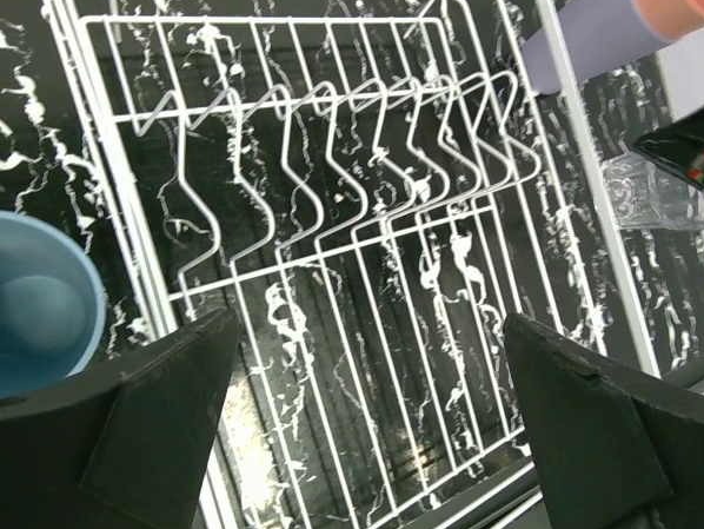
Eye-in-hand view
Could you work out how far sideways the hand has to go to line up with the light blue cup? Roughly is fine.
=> left 0.19 m
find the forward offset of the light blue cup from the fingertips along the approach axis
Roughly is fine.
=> approximately 0.08 m
